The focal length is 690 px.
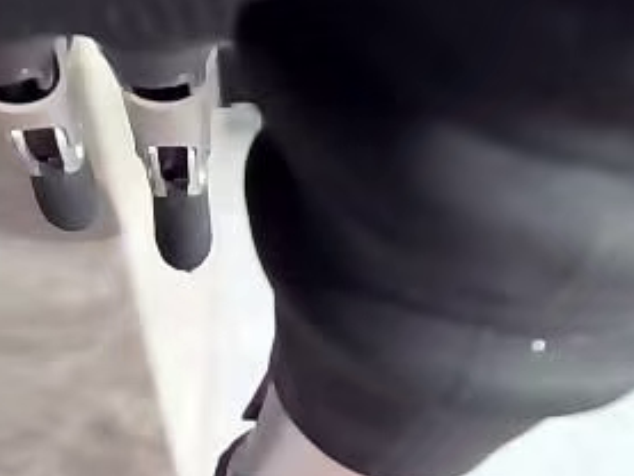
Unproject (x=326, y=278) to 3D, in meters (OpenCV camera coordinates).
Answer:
(0.001, 0.004, 0.066)

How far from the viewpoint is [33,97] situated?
13.0 centimetres

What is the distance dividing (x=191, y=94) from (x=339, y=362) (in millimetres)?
82

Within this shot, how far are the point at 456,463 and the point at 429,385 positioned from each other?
0.02 m

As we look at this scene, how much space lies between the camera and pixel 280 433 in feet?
0.30

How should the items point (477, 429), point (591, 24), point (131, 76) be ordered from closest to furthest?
point (591, 24), point (477, 429), point (131, 76)

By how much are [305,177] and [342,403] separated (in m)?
0.03

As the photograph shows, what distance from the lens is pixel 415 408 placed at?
70 mm

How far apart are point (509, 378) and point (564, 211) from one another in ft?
0.06

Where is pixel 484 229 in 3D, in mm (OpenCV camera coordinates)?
(14, 0, 60)

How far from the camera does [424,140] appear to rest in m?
0.06

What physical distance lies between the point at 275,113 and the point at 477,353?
0.03 m

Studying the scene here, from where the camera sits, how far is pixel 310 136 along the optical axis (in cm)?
6.3

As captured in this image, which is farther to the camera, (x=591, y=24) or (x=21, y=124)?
(x=21, y=124)

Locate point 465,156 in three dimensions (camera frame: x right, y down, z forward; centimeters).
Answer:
(1.2, -0.6, 5.7)

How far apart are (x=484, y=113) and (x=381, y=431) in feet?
0.12

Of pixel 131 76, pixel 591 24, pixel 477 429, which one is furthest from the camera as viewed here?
pixel 131 76

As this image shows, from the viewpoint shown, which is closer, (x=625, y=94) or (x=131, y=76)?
(x=625, y=94)

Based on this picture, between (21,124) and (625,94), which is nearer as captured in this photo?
(625,94)

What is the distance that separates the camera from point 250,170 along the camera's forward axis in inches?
2.96

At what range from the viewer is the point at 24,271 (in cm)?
17.0

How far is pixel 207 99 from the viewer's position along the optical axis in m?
0.14

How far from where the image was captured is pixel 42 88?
5.08 inches
